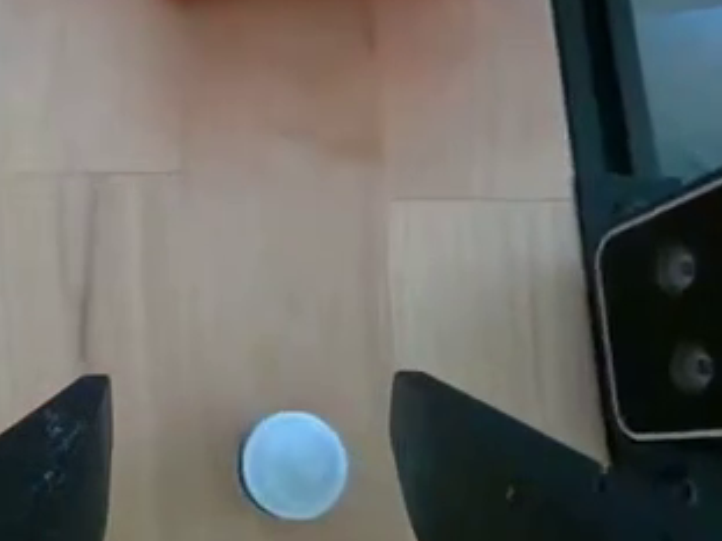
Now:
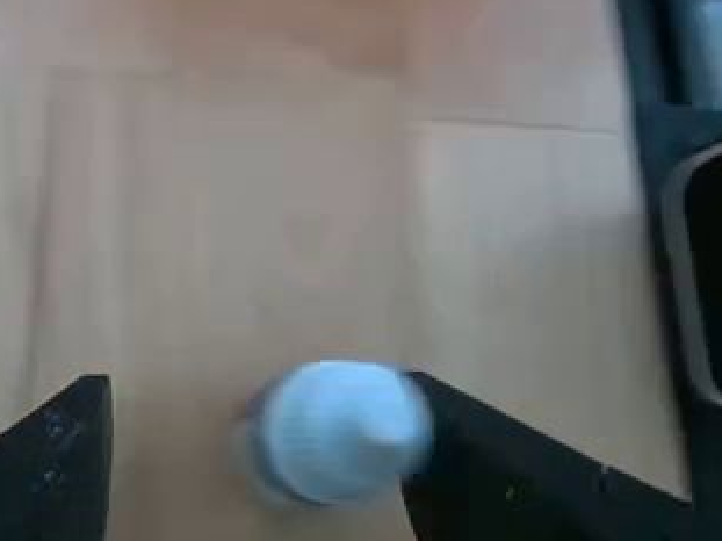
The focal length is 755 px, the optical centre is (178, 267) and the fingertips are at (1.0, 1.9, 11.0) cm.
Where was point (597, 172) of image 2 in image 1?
[545, 235]
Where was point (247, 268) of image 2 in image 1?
[246, 323]
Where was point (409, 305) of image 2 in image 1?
[380, 349]
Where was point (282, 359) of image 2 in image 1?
[274, 395]
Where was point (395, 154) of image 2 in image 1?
[370, 228]
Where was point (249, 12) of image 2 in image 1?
[249, 116]
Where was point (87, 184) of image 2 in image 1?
[120, 261]
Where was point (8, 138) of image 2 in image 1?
[58, 227]
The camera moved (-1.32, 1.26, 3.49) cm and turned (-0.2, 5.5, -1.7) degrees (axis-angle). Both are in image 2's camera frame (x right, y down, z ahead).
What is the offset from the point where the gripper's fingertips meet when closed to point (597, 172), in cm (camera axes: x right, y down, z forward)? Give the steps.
Same point in image 1: (545, 235)
Lens distortion: small
With the camera's turn undone = (545, 235) rotated by (0.2, -5.5, 1.7) degrees = (460, 243)
Disparity in x = 460 - 597 = -137 px
Pixels from centre = 460 - 178 = 282 px
Depth = (focal length × move right - pixels from centre × move ahead) / disparity = (755 × (-1.32) - 282 × 3.49) / (-137) = (-996.6 - 984.18) / (-137) = -1980.78 / (-137) = 14.5 cm
Right of the camera = (x - centre x) × depth / focal length = (597 - 178) × 14.5 / 755 = 8.0 cm
Down from the camera = (y - centre y) × depth / focal length = (172 - 267) × 14.5 / 755 = -1.8 cm
Offset = (right, down, depth) - fingertips = (8.0, -1.8, 14.5) - (1.0, 1.9, 11.0) = (7.0, -3.7, 3.5) cm
Between the fingers? no
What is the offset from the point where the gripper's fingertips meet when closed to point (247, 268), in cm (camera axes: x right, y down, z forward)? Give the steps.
Same point in image 1: (246, 323)
Lens distortion: small
With the camera's turn undone = (246, 323) rotated by (0.2, -5.5, 1.7) degrees = (172, 321)
Disparity in x = 172 - 247 = -75 px
Pixels from centre = 172 - 178 = -6 px
Depth = (focal length × move right - pixels from centre × move ahead) / disparity = (755 × (-1.32) - (-6) × 3.49) / (-75) = (-996.6 - (-20.94)) / (-75) = -975.66 / (-75) = 13.0 cm
Right of the camera = (x - centre x) × depth / focal length = (247 - 178) × 13.0 / 755 = 1.2 cm
Down from the camera = (y - centre y) × depth / focal length = (268 - 267) × 13.0 / 755 = 0.0 cm
Offset = (right, down, depth) - fingertips = (1.2, 0.0, 13.0) - (1.0, 1.9, 11.0) = (0.2, -1.9, 2.0) cm
Between the fingers? no
